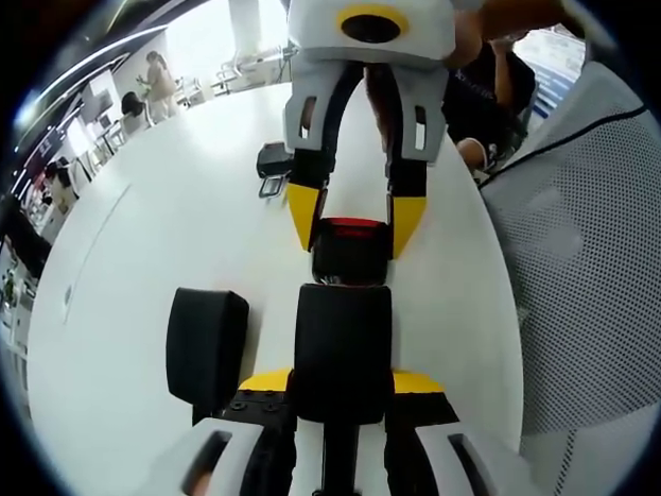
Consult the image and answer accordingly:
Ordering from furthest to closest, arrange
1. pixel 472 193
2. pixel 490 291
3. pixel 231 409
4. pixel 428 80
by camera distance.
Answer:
pixel 472 193 → pixel 490 291 → pixel 428 80 → pixel 231 409

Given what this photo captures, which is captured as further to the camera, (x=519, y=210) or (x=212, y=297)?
(x=519, y=210)

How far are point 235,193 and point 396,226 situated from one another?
0.561 feet

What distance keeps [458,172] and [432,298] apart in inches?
6.68

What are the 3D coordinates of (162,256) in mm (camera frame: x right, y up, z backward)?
(-171, -5, -182)

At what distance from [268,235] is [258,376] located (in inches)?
4.72

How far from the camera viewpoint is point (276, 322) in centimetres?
14.2

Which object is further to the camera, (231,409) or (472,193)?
(472,193)

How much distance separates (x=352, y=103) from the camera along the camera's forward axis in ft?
1.157

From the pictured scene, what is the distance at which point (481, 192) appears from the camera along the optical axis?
21.0cm

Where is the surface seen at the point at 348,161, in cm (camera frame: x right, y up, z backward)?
(1.9, 9.6, -23.8)

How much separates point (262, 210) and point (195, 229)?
0.242 feet

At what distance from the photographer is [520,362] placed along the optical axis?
10.6 cm

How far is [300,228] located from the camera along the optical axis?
0.508 feet

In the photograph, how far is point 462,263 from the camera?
157 millimetres

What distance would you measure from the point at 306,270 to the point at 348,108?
0.314 metres

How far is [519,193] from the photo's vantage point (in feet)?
0.525

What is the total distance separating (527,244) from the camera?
14.9 centimetres

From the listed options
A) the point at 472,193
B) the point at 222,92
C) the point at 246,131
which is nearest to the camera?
the point at 472,193

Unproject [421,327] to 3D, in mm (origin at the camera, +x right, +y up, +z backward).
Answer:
(60, -52, -133)

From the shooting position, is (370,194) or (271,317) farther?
(370,194)

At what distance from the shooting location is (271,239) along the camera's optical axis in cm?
18.2

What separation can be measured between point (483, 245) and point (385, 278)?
0.330 feet
